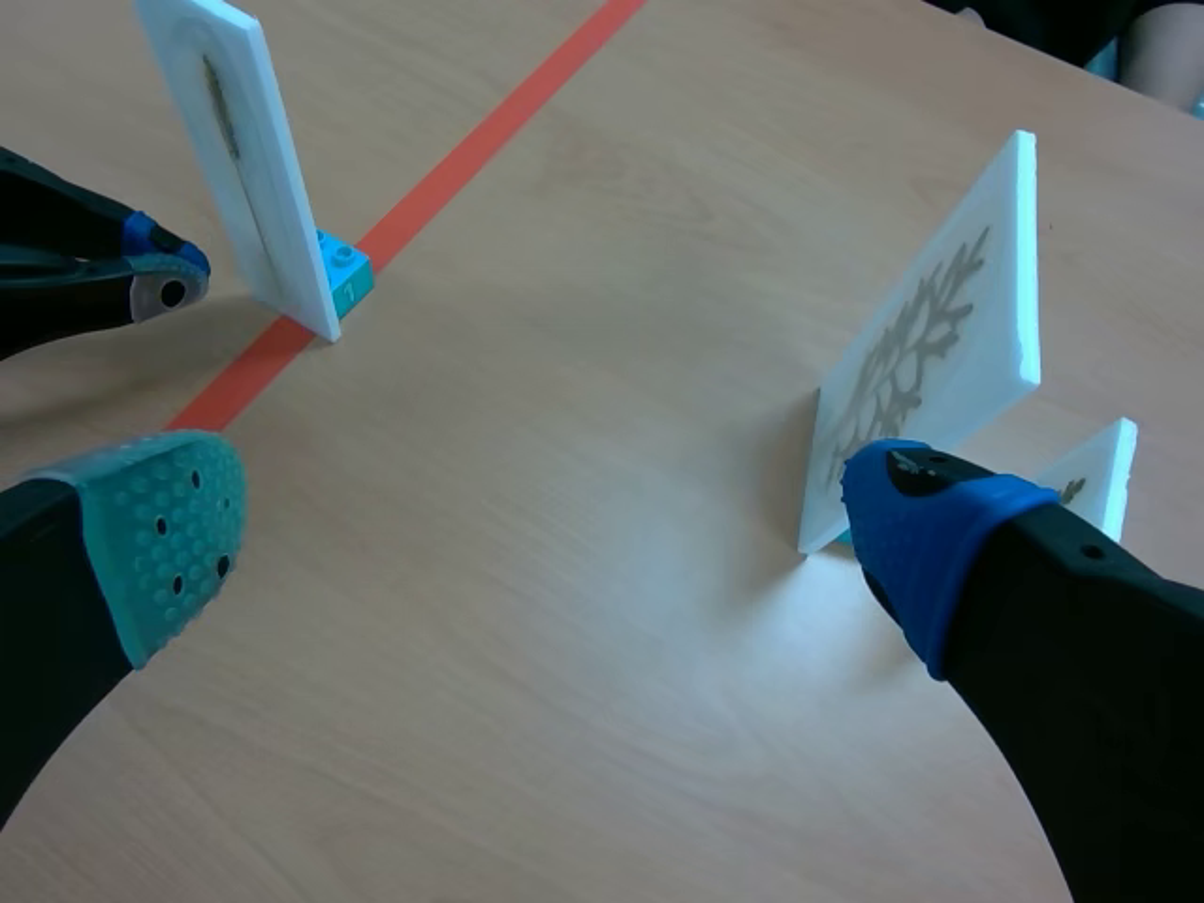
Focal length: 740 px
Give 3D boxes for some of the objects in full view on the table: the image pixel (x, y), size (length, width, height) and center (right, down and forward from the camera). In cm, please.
white square panel: [956, 341]; [8.9, 0.9, 16.4]; [10.3, -1.9, 26.4] cm

